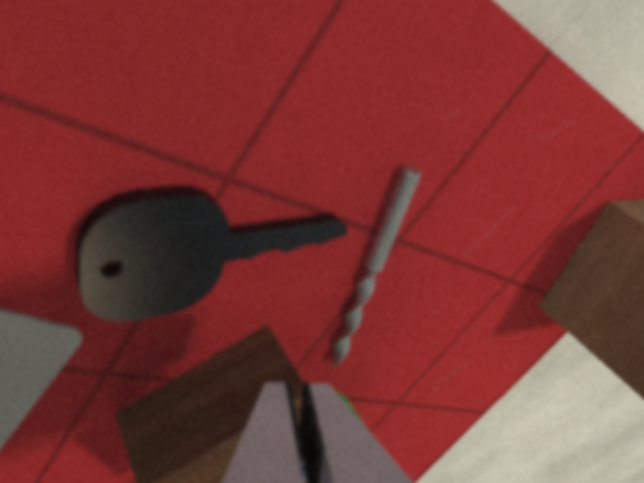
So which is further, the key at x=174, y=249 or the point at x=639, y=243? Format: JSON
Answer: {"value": "point at x=639, y=243"}
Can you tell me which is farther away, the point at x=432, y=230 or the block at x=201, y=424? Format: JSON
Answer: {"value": "point at x=432, y=230"}
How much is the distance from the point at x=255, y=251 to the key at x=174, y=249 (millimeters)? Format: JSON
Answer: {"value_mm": 17}
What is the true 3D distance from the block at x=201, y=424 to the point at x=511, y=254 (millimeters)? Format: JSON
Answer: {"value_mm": 94}
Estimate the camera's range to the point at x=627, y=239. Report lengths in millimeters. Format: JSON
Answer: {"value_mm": 174}
